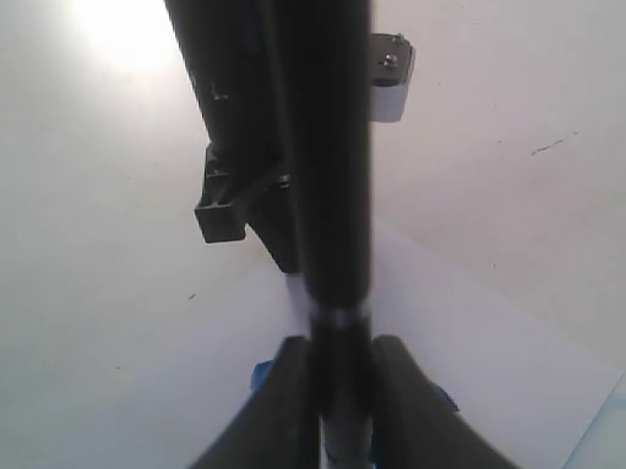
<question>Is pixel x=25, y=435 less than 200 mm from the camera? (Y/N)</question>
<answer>N</answer>
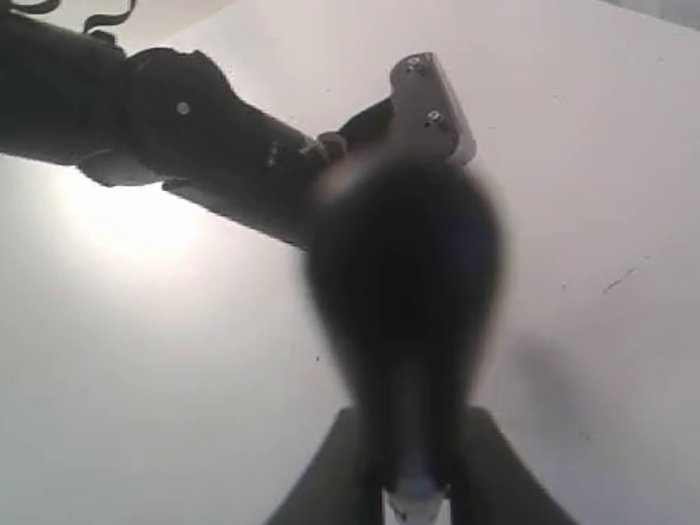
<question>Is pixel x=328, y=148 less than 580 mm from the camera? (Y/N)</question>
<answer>Y</answer>
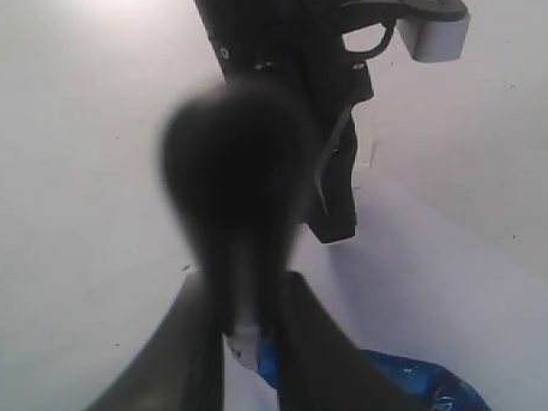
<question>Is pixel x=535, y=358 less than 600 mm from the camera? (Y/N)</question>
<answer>Y</answer>
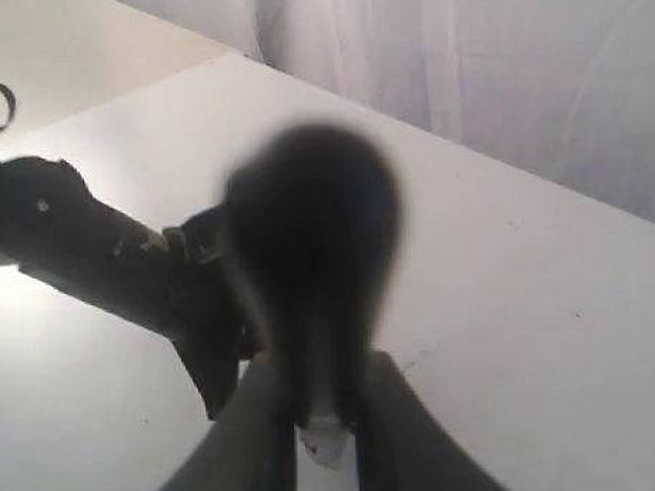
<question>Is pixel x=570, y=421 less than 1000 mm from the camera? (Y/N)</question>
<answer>Y</answer>
